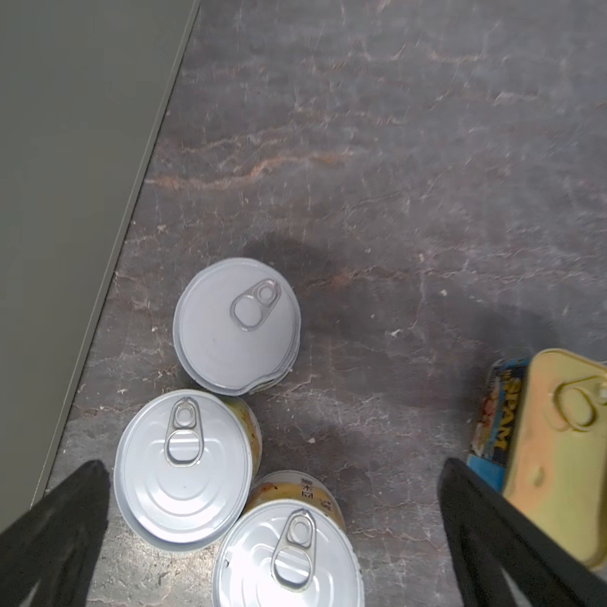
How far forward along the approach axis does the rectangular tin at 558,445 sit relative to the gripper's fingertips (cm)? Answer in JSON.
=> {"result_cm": 6.7}
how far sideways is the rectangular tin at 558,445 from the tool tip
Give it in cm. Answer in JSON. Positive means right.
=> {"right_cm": 15.8}
